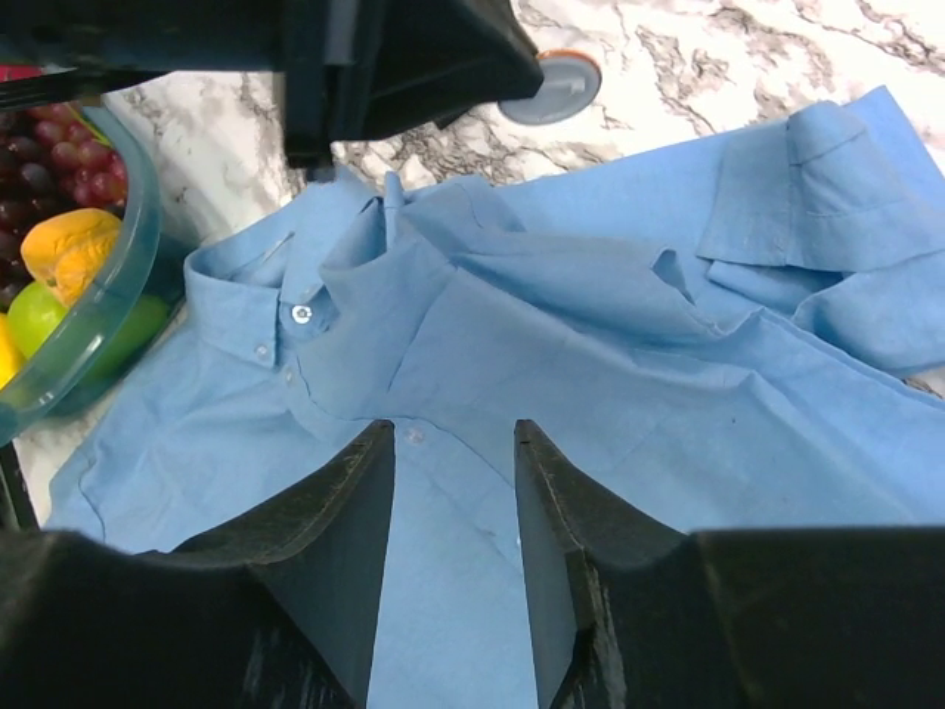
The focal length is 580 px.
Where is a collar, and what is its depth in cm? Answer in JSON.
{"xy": [238, 279], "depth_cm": 38.5}
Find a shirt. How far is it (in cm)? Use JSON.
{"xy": [753, 235], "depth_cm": 29.6}
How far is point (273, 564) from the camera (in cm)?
6.1
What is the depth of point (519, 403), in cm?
30.8
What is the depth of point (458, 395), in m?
0.309
